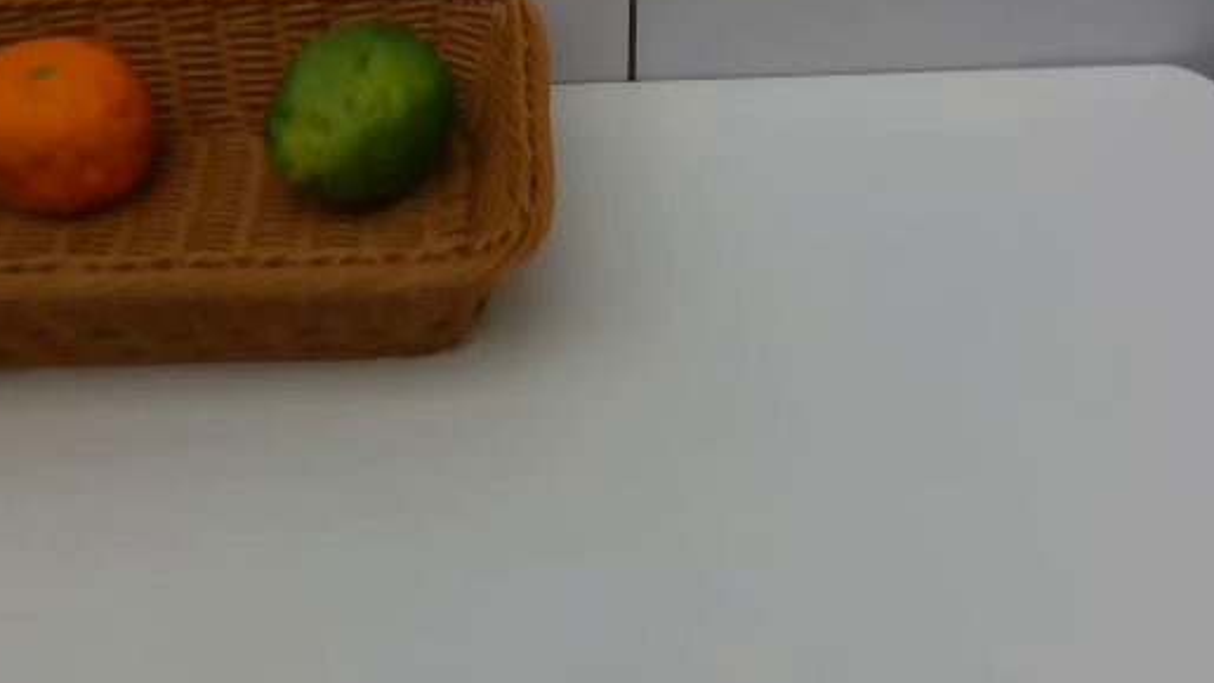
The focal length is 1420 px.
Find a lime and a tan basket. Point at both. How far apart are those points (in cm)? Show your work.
Lime: pixel (364, 104), depth ≈ 55.9 cm
Tan basket: pixel (218, 267), depth ≈ 49.1 cm
Gap in the image plane ≈ 8.4 cm
Depth gap = 55.9 - 49.1 = 6.8 cm
Distance = √(gap in the image plane² + depth gap²) = √(8.4² + 6.8²) = 10.8 cm
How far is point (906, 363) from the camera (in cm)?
55.0
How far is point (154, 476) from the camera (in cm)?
51.2
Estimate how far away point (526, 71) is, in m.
0.580
